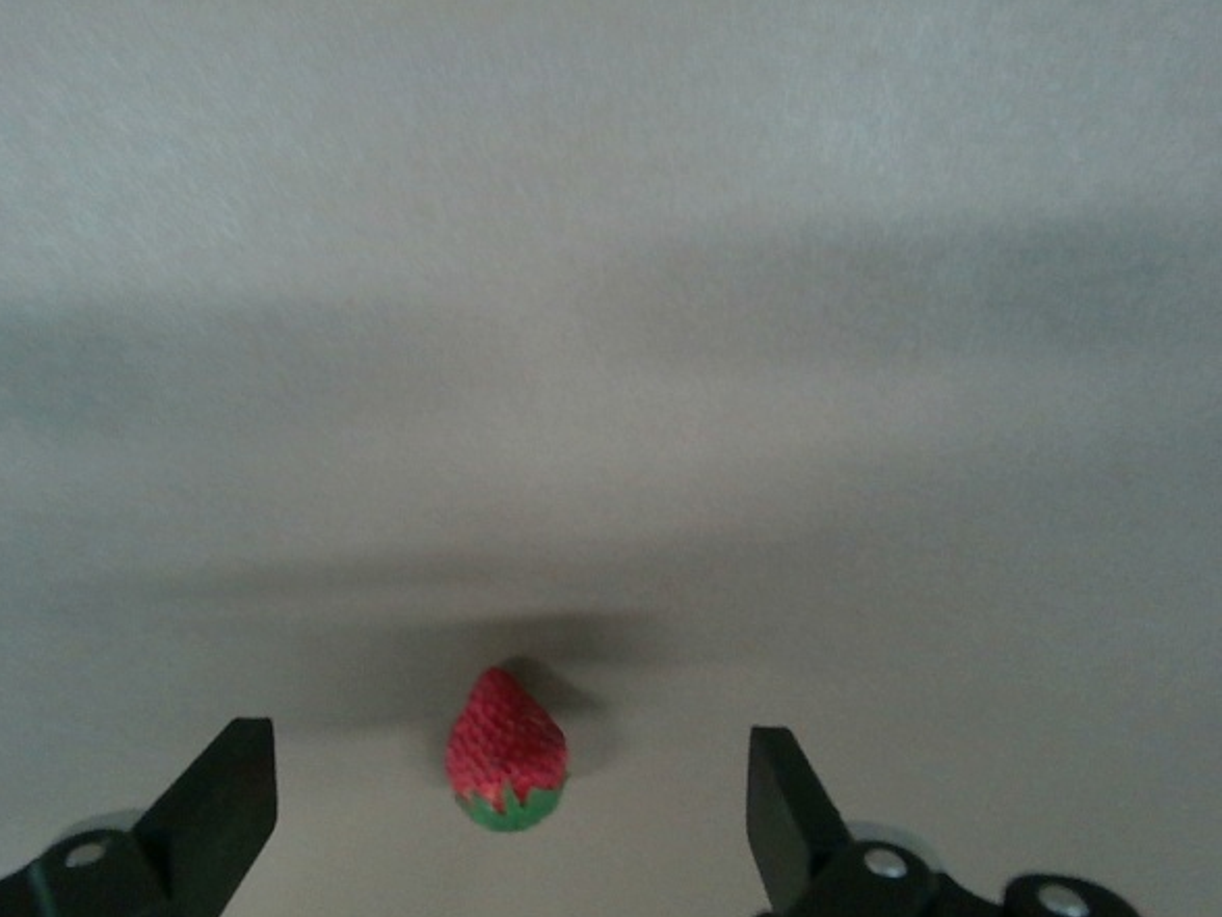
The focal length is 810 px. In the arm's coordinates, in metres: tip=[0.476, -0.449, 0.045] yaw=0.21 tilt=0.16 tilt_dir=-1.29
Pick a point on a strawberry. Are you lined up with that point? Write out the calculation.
Strawberry: at (503, 749)
Going straight down, the gripper lands at: (521, 651)
Error right in the image ≈ -0.005 m
Error up in the image ≈ -0.016 m
Image right, in the arm's axes = (cos(yaw), sin(yaw)) = (cos(0.21), sin(0.21)) = (0.978, 0.208)
Image up, in the arm's axes = (-sin(yaw), cos(yaw)) = (-0.208, 0.978)
Move = error right · image right + error up · image up = -0.005 · (0.978, 0.208) + (-0.016) · (-0.208, 0.978) = (-0.002, -0.017) m
New position = tip + move = (0.476, -0.449) + (-0.002, -0.017) = (0.474, -0.466) m
Distance to move = √((-0.002)² + (-0.017)²) = 0.017 m
Lined up (within 0.02 m)? 0.017 < 0.02, so yes
